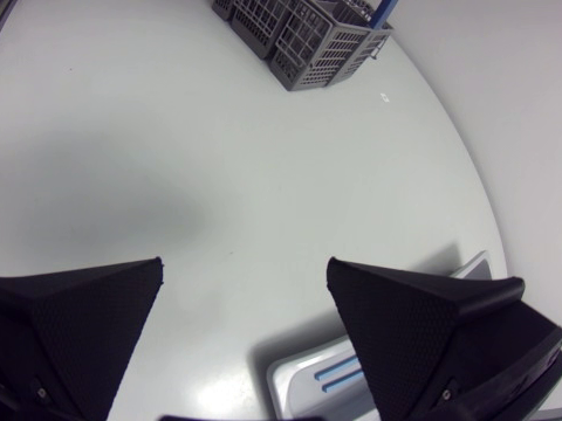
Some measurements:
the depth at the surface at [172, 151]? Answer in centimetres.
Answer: 22.5 centimetres
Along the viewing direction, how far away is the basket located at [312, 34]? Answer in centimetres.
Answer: 23.1 centimetres
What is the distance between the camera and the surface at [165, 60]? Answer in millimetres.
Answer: 255 millimetres
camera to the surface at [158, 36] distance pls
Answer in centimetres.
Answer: 26.3 centimetres
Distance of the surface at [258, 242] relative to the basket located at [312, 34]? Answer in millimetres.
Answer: 217 millimetres
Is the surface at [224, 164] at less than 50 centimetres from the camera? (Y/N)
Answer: Y
